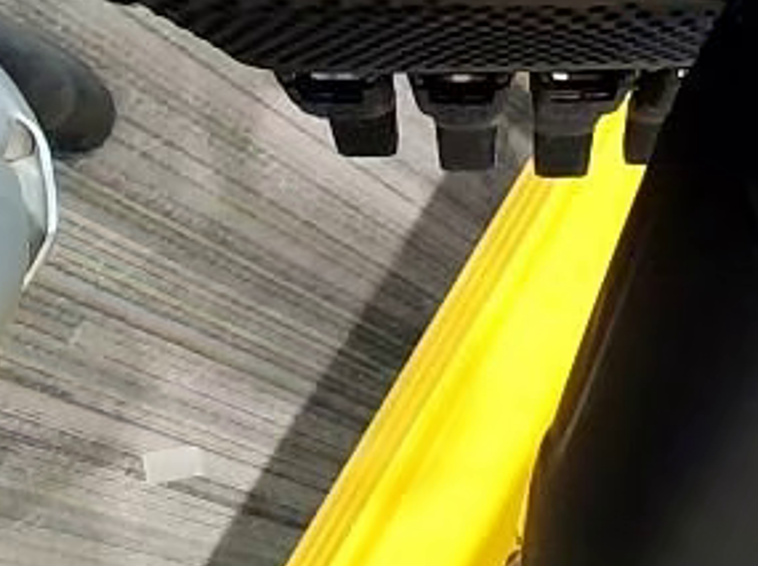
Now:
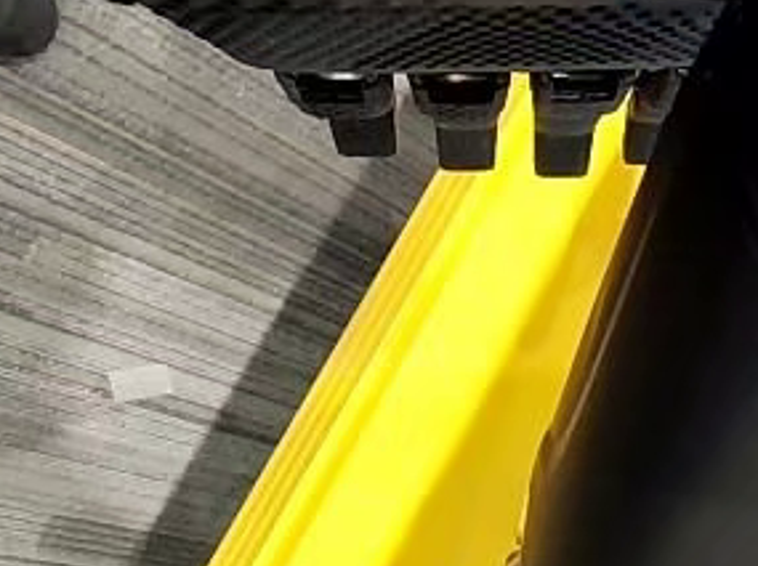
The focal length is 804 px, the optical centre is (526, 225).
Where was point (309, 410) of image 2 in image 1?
[340, 496]
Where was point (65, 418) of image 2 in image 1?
[98, 500]
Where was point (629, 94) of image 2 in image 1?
on the gripper
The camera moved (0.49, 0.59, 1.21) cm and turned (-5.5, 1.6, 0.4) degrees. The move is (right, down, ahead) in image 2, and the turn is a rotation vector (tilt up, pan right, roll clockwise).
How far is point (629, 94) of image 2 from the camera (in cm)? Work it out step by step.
Same point in image 1: it moves with the camera, so can't triangulate
Depth ≈ 15.6 cm
